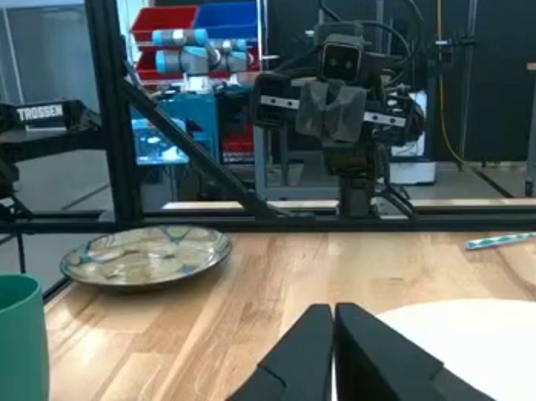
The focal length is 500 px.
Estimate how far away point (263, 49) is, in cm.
451.7
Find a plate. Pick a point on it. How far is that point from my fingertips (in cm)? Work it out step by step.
Where the fingertips would meet: at (330, 323), depth ≈ 10.9 cm
Plate: at (145, 257), depth ≈ 68.5 cm
Forward = object depth − fingertip depth = 68.5 − 10.9 = 57.6 cm
Right of the fingertips ≈ -19.9 cm
Down from the fingertips ≈ 0.7 cm
Total distance = √(forward² + right² + down²) = √(57.6² + (-19.9)² + 0.7²) = 60.9 cm
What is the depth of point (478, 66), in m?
4.42
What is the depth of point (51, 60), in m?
4.65
